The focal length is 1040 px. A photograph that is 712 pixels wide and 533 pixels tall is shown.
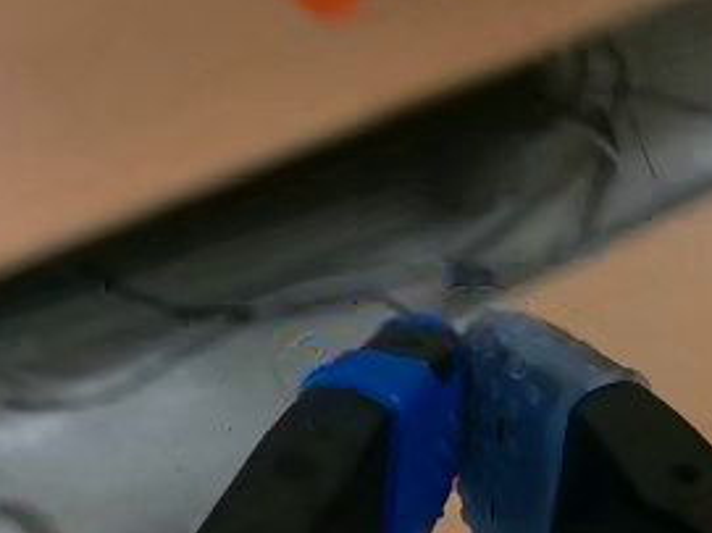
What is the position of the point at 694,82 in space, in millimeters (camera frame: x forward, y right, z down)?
(900, 293, -159)

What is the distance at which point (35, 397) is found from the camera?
3.873 ft

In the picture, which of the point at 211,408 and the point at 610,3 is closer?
the point at 610,3

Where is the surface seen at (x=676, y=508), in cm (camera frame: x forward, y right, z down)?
(8.4, 2.7, 2.0)

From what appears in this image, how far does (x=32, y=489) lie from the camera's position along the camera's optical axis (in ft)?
3.880

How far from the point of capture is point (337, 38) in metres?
0.395

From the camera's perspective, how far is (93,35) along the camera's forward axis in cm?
40.4

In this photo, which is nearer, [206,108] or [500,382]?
[500,382]

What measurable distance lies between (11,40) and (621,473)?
36.9 centimetres

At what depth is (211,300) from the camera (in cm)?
65.7

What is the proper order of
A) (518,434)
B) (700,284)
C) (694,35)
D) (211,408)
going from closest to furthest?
(518,434) → (700,284) → (694,35) → (211,408)

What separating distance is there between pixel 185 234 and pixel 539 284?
26.1 cm

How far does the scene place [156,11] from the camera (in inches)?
15.82

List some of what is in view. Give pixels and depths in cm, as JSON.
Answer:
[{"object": "floor", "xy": [206, 437], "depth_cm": 114.9}]

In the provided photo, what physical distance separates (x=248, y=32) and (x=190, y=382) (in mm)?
797

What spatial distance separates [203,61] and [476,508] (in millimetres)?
304

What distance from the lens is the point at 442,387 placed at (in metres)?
0.120

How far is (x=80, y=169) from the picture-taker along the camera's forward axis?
1.331 feet
